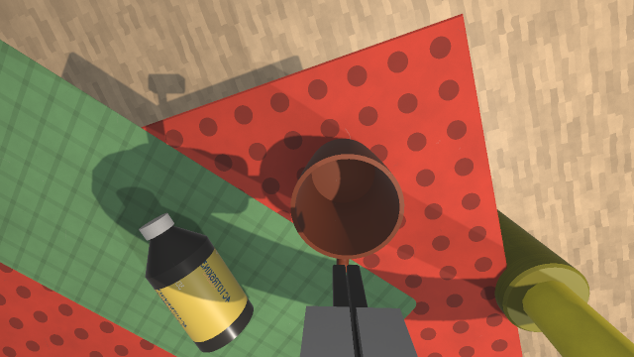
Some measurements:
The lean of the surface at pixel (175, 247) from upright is 34°.
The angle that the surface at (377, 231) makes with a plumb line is 2°.
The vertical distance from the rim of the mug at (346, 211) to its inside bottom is 10 centimeters.
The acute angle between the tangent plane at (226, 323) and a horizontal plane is 40°.
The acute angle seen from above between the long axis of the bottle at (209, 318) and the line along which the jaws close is 63°.
